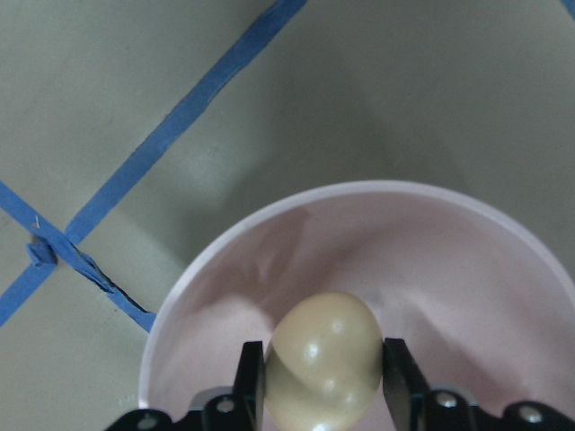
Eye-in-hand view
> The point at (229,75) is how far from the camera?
about 181 millimetres
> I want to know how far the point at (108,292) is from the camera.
about 198 millimetres
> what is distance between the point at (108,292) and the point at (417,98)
about 169 millimetres
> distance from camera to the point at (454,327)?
about 188 millimetres
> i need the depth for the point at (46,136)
about 184 millimetres
